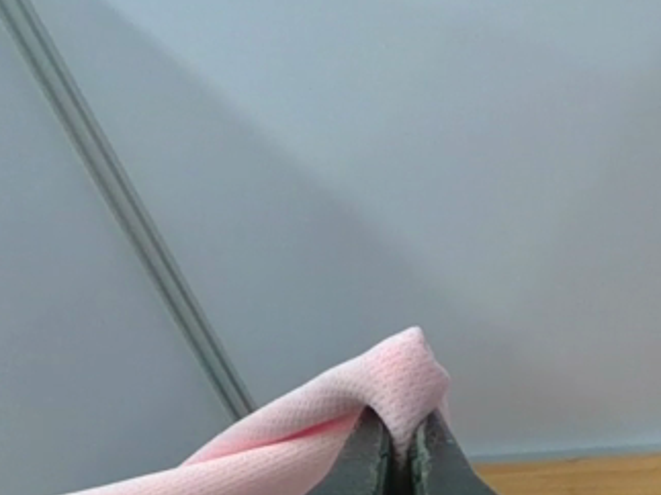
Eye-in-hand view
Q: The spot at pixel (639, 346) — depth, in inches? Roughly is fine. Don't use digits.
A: Thirty-six inches
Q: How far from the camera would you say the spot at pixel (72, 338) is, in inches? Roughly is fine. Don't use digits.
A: Forty-one inches
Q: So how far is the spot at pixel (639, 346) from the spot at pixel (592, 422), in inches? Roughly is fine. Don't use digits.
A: Five inches
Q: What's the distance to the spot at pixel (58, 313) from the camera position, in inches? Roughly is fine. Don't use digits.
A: Forty-one inches
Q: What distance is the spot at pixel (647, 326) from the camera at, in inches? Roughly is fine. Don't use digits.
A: Thirty-five inches
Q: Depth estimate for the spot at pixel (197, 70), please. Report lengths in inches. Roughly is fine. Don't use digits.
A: Thirty-eight inches
